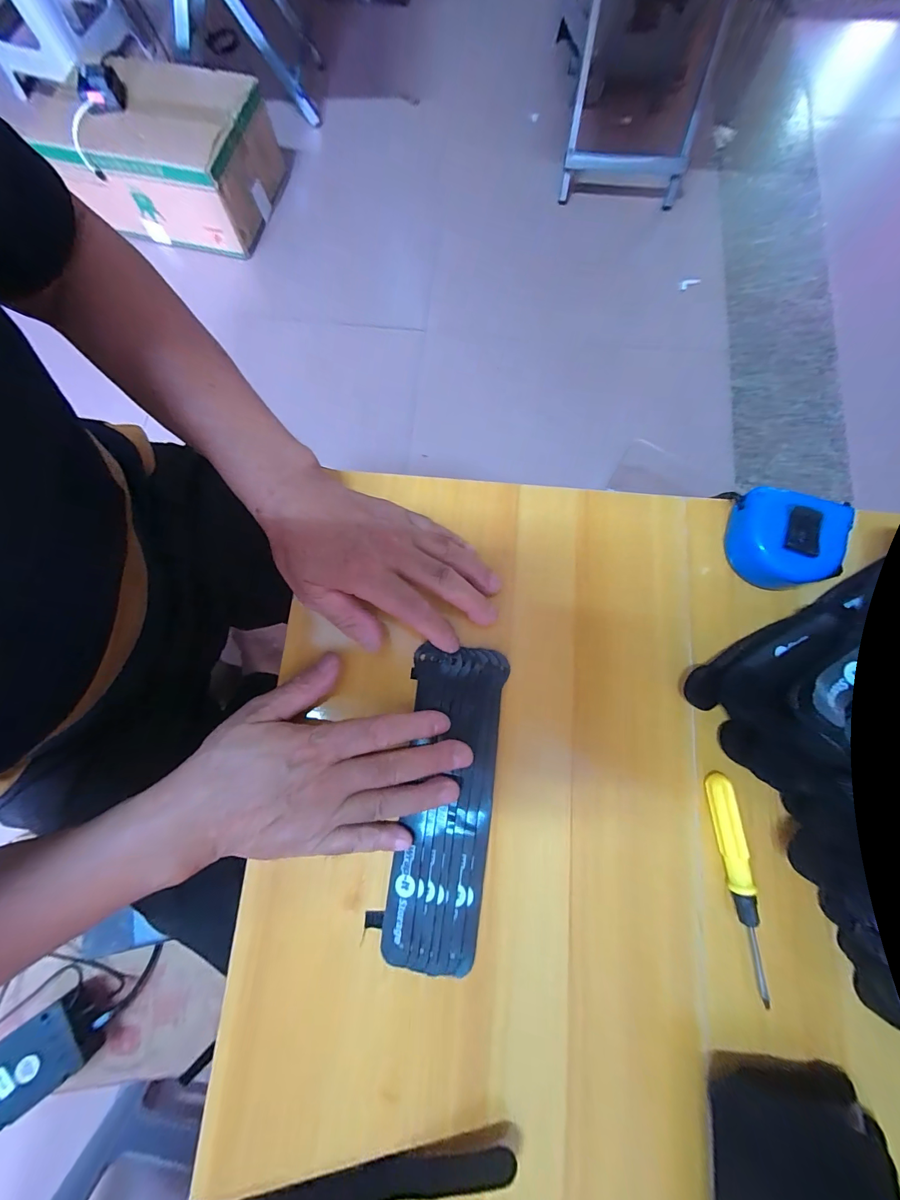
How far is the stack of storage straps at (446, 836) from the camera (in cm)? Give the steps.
Endpoints: (461, 647), (423, 974)
True size ~ 22.3 cm
Size in the image = sqrt((461 - 423)**2 + (974 - 647)**2) = 329 px
Focal length ~ 410 px
Depth = focal length * true size / size in the image = 410 * 22.3 / 329 = 27.8 cm
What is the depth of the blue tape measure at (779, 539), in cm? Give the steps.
Endpoints: (723, 536), (850, 536)
True size ~ 9.2 cm
Size in the image = 850 - 723 = 127 px
Depth = focal length * true size / size in the image = 410 * 9.2 / 127 = 29.7 cm
